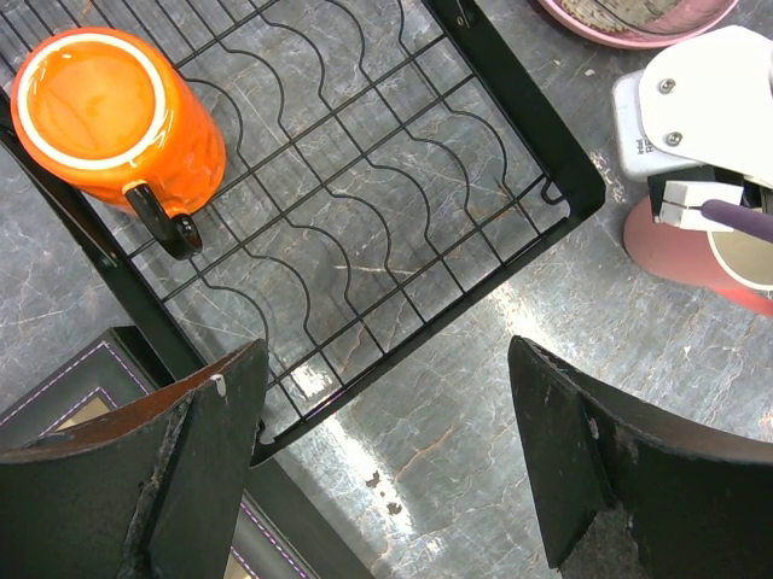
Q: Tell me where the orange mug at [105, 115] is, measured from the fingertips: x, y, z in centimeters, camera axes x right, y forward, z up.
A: -14.4, 8.8, 10.8
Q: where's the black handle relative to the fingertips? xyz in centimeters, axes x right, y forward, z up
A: -12.5, 12.8, 5.1
